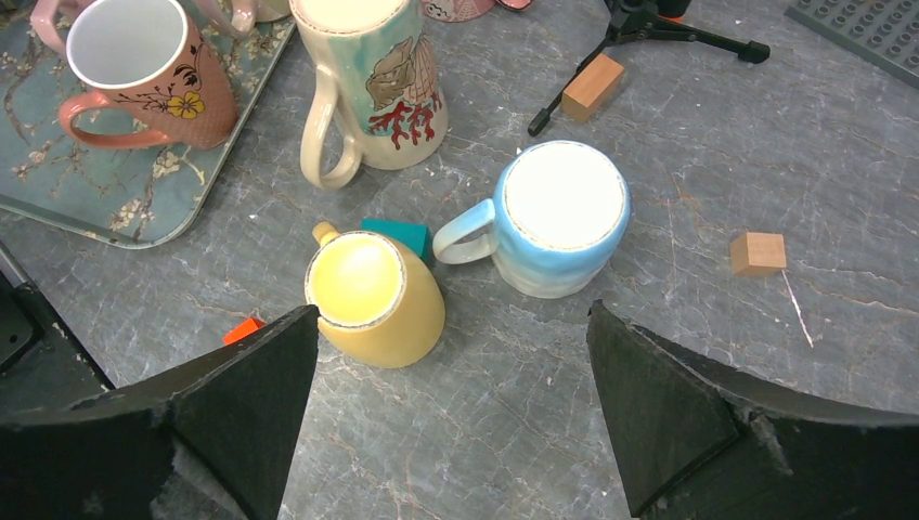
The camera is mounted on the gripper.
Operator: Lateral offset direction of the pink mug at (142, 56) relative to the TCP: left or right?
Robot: left
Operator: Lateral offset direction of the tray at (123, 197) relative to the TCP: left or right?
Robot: left
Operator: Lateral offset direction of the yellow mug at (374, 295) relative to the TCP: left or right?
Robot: left
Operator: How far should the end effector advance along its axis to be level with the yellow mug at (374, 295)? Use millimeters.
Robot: 63 mm
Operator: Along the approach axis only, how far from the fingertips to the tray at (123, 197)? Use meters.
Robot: 0.21 m
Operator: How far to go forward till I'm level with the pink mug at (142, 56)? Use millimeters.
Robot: 245 mm
